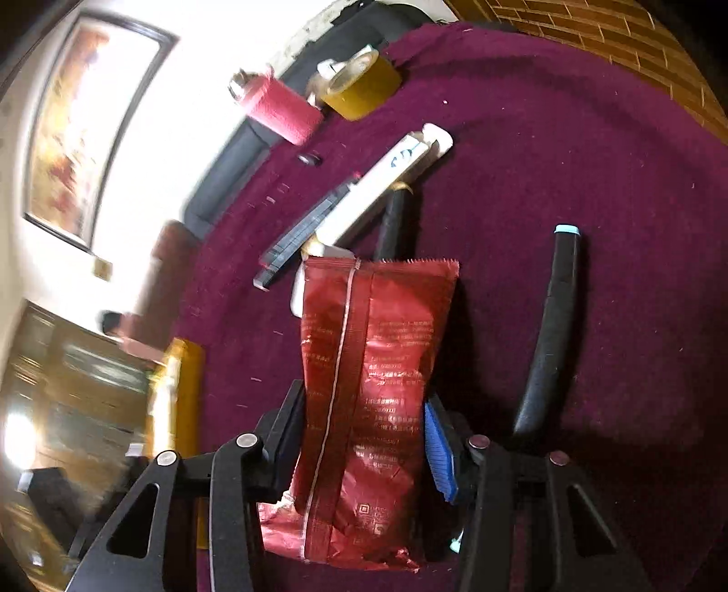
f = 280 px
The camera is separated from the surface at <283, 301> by 9.9 inches.
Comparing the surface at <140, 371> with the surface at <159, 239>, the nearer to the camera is the surface at <159, 239>.
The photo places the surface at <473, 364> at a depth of 4.6 inches.
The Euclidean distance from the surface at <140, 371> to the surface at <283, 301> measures 137.2 inches.
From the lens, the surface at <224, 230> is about 22.0 inches away.
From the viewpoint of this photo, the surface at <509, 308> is 4.5 inches away.
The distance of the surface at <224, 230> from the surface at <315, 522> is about 24.3 inches.
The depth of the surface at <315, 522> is 3.4 inches.
